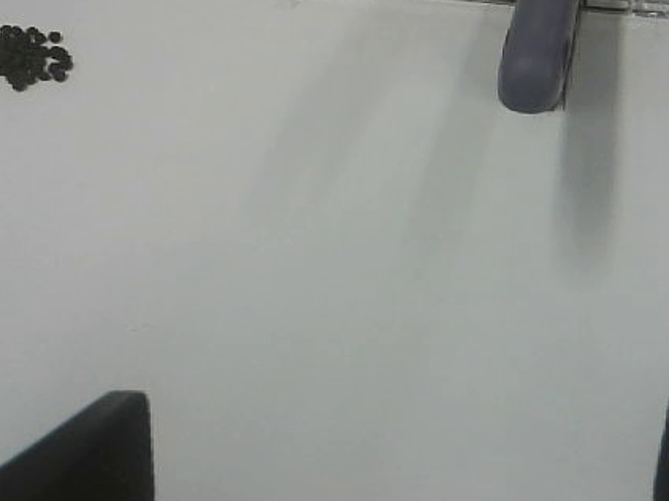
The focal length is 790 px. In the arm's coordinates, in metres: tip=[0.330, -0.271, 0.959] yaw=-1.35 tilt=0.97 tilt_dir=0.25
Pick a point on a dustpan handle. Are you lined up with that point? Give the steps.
Dustpan handle: at (539, 38)
Going straight down, the gripper lands: below the image
Gap right in the image: about 0.056 m
Gap up in the image: about 0.212 m
Image right, in the arm's axes = (cos(yaw), sin(yaw)) = (cos(-1.35), sin(-1.35)) = (0.219, -0.976)
Image up, in the arm's axes = (-sin(yaw), cos(yaw)) = (0.976, 0.219)
Move = gap right * image right + gap up * image up = 0.056 * (0.219, -0.976) + 0.212 * (0.976, 0.219) = (0.219, -0.008) m
New position = tip + move = (0.330, -0.271) + (0.219, -0.008) = (0.549, -0.279) m
Length of the move = sqrt(0.219^2 + (-0.008)^2) = 0.219 m
Lined up (within 0.02 m)? 0.219 >= 0.02, so no
